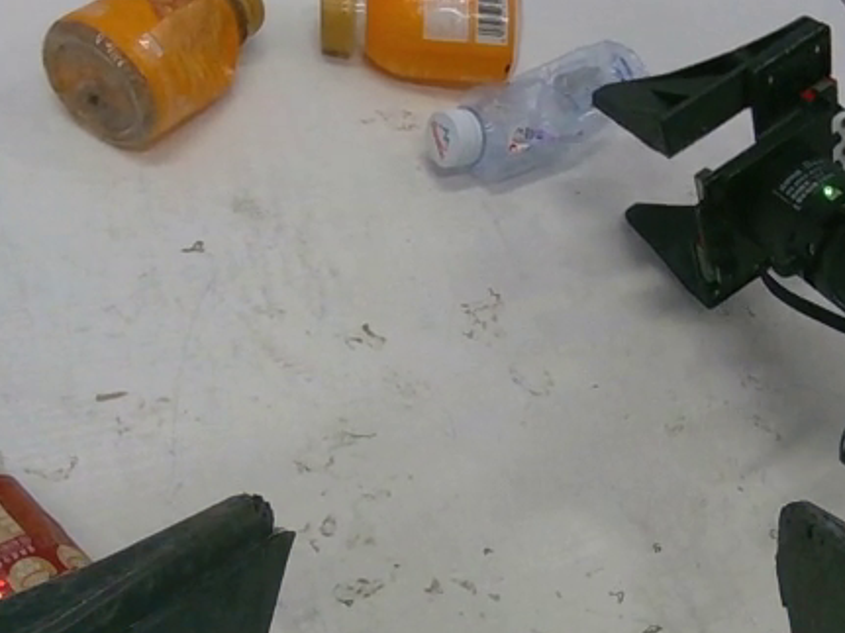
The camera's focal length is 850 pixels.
Best lateral move for the gripper to clear the orange bottle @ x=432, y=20: right.
In this shot, the vertical image direction of the orange bottle with respect to the white cap @ x=455, y=124 is up.
Horizontally, the gripper falls on this side of the white cap @ x=455, y=124 in the photo: right
